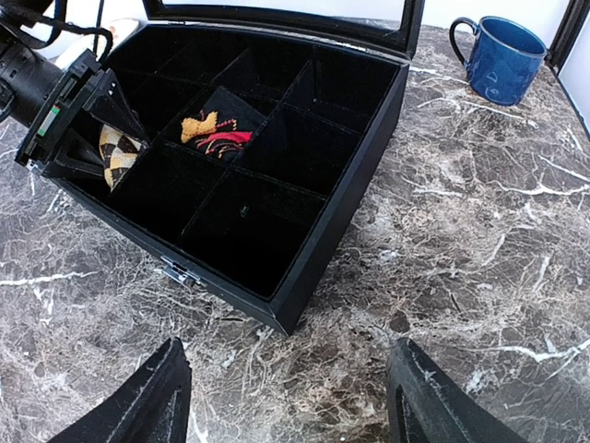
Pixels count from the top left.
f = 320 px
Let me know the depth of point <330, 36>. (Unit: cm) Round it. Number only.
27
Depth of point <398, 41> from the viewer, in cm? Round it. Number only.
24
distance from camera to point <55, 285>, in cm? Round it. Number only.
26
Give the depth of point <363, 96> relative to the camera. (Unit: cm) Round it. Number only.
29
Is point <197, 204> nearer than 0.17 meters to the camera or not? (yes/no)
no
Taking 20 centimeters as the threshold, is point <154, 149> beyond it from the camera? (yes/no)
yes
